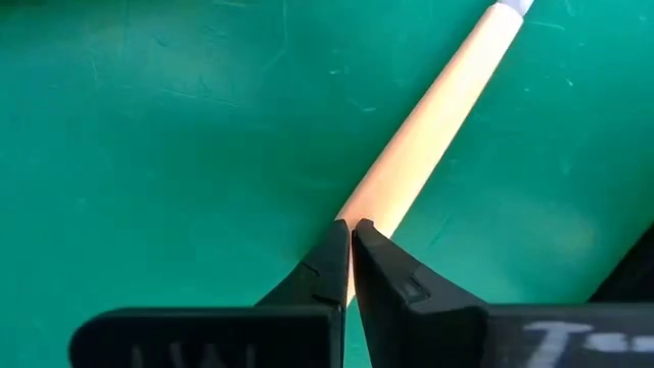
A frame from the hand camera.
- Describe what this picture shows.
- A black gripper is at one end of a long, tan, rod-like handle with a pale grey tip at the other end, over a scuffed green surface.
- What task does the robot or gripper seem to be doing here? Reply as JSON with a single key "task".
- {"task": "gripping or picking up an object from a surface"}
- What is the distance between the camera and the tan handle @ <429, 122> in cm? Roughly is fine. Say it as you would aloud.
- eleven centimetres
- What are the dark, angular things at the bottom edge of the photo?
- Gripper fingers
